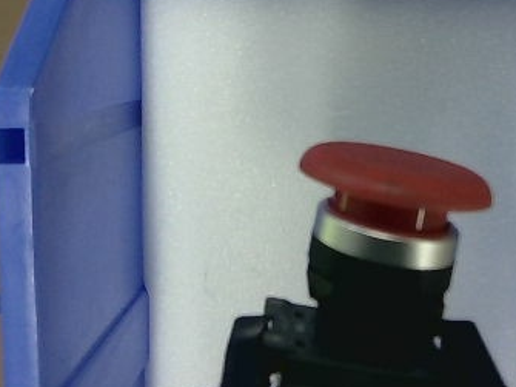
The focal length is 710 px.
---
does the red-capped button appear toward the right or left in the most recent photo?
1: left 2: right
2
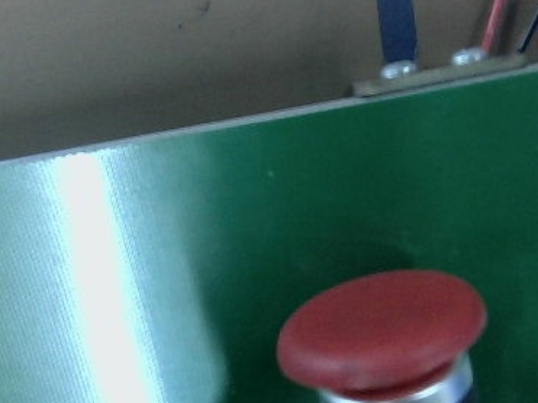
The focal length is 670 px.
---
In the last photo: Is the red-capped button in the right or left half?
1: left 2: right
2
